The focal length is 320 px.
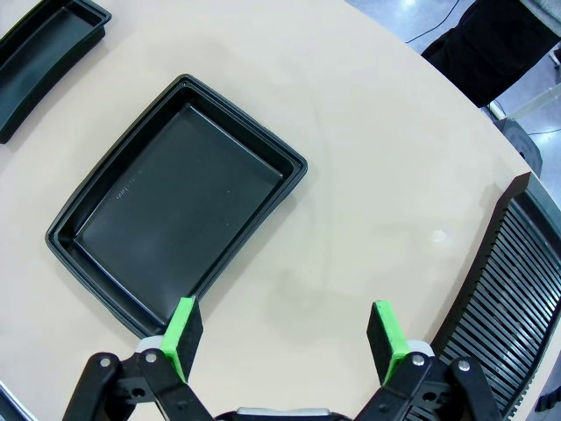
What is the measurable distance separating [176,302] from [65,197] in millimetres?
146

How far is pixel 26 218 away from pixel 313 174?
286mm

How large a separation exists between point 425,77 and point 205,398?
421 millimetres

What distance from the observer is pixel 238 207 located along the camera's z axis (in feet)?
0.88

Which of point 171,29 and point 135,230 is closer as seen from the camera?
point 135,230

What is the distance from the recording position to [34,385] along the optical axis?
21.0cm

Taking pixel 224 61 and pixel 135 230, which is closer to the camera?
pixel 135 230

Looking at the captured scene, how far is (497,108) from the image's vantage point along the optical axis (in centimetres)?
147.3

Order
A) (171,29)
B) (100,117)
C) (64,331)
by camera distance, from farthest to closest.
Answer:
(171,29) → (100,117) → (64,331)

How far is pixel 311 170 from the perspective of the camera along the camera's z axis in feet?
0.94

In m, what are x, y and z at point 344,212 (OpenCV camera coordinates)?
(0.059, -0.006, 0.285)

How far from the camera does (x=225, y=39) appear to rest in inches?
11.70

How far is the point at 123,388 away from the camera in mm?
81

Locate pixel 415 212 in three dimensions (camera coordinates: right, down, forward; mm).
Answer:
(137, -7, 297)

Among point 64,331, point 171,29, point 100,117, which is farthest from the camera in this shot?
point 171,29

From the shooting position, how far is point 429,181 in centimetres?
30.6

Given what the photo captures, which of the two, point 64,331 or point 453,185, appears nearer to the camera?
point 64,331

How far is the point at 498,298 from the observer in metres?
0.27

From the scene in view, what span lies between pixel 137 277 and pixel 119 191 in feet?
0.25

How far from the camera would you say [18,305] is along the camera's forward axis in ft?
0.72

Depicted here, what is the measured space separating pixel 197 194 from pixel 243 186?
0.04 meters

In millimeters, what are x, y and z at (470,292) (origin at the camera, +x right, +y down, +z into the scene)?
(194, 75, 275)

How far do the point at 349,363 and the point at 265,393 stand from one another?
8.1cm
